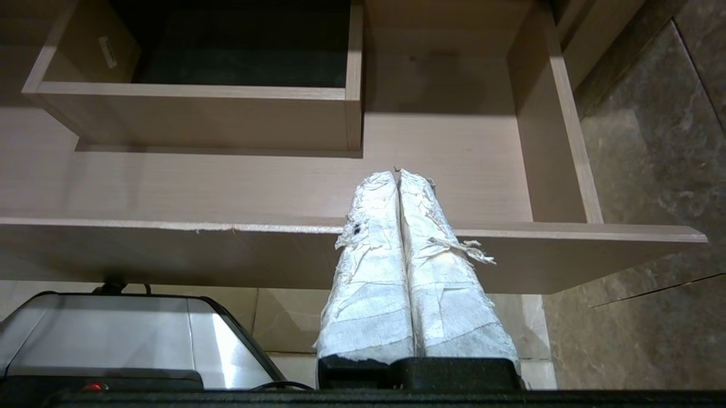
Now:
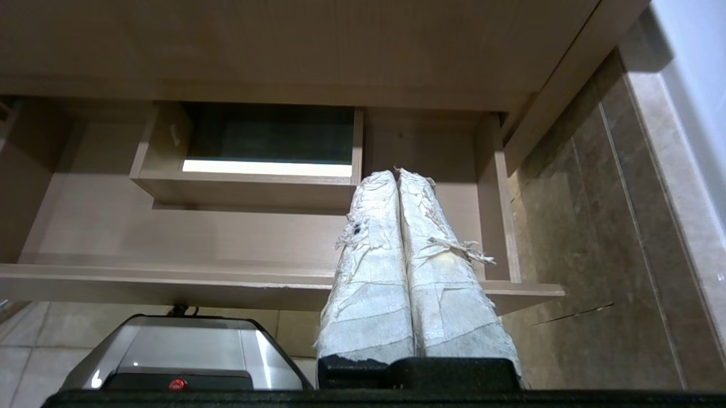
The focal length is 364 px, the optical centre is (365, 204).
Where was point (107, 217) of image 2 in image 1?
[13, 162]
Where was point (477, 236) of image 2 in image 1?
[519, 180]
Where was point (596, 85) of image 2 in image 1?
out of view
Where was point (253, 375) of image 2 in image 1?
[205, 377]
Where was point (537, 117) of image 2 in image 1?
[616, 0]
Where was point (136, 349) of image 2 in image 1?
[39, 341]
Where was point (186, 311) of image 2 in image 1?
[123, 290]
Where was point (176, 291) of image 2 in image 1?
[81, 251]
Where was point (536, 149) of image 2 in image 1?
[602, 64]
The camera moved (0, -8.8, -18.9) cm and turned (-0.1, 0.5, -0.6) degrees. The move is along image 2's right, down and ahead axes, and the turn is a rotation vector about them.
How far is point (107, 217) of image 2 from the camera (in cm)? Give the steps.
Match in image 1: (13, 162)
Lens distortion: small
Without the rotation = (13, 162) rotated by (0.1, -0.5, 0.6) degrees = (7, 157)
Disparity in x = 7 − 107 = -100 px
Pixels from centre = 7 − 365 = -358 px
Depth = (focal length × move right − pixels from centre × move ahead) ÷ disparity = (364 × 0 − (-358) × (-18.9)) ÷ (-100) = (0 − 6766.2) ÷ (-100) = -6766.2 ÷ (-100) = 67.7 cm
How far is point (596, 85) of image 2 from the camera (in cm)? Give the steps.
Match in image 1: out of view, so can't triangulate
Estimated depth ≈ 52.5 cm
